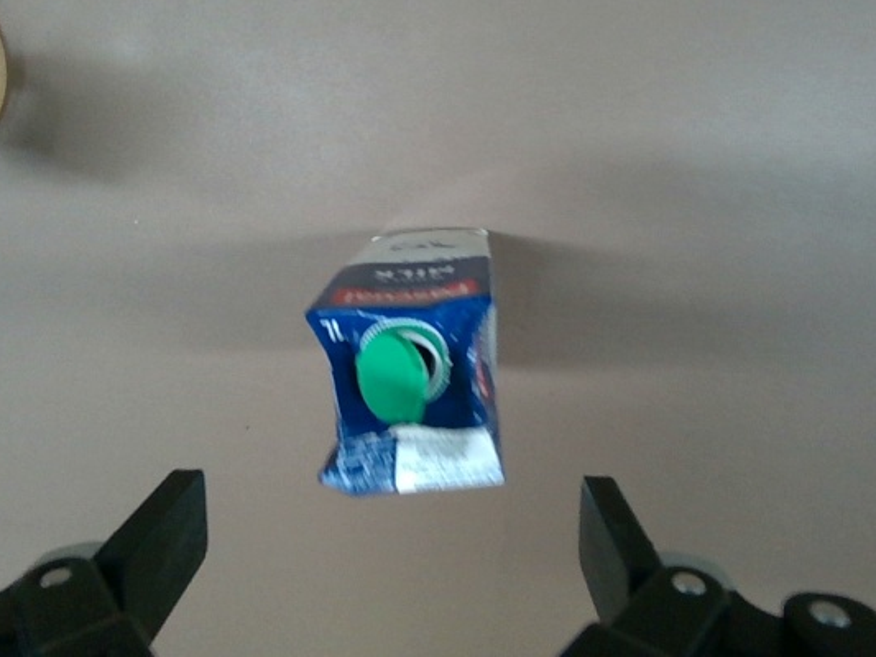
**If we only count the gripper's forward direction, how far is the milk located at (x=406, y=381) from the fingertips?**
Approx. 58 millimetres

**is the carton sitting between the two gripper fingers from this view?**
Yes, it's between them, a bit further up in the frame.

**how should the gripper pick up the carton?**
Grip it gently by its sides and keep it upright, since the cap looks open and it could spill or crush.

**Move the jaws to point at the milk located at (x=406, y=381): how far each way?**
Right by 1 millimetre, up by 19 millimetres

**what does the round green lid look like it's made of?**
plastic

